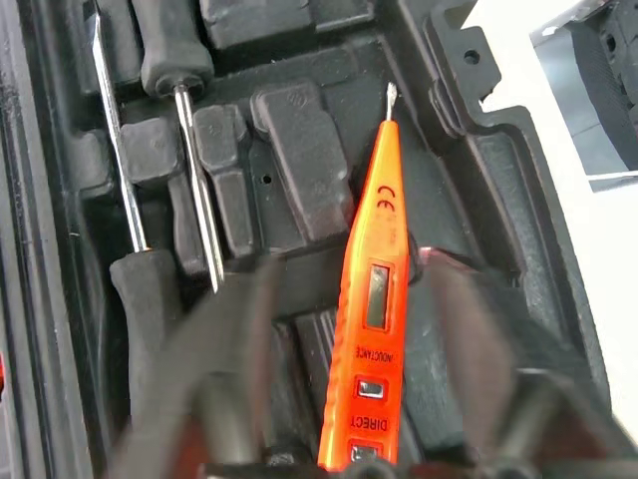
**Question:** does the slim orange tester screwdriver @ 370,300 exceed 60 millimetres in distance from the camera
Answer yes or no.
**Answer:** yes

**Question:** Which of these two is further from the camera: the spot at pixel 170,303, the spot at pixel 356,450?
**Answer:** the spot at pixel 170,303

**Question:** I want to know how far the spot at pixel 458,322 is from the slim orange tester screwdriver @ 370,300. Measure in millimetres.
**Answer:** approximately 25 millimetres

